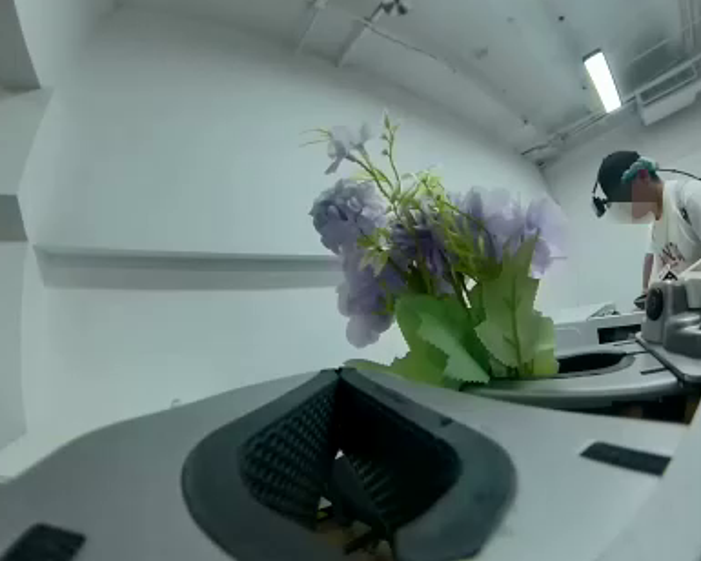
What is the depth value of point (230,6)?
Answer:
0.94m
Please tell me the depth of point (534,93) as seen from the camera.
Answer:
2.14m
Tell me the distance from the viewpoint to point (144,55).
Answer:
0.74m
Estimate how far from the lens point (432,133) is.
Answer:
1.91m
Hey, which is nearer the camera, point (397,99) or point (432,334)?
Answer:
point (432,334)
